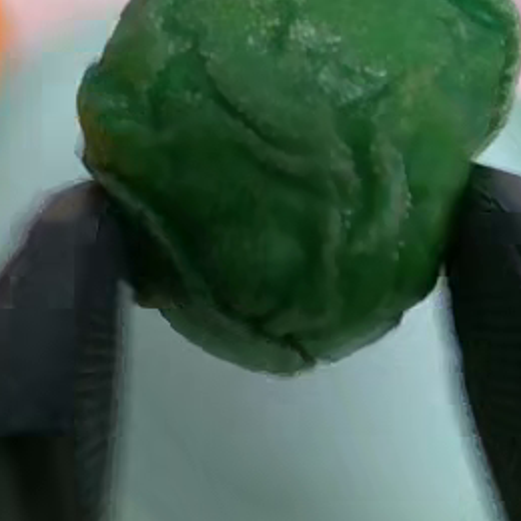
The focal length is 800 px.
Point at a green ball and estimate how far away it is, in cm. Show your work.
Position in the image: (297, 89)
Edge pixels: (102, 54), (456, 205)
Apparent size = √((456 - 102)² + (205 - 54)²) = 385 px
True size ≈ 4.2 cm
Distance = focal length × true size / apparent size = 800 × 4.2 / 385 = 8.7 cm
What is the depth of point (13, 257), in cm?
7.5
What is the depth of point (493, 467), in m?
0.078
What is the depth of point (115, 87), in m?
0.087
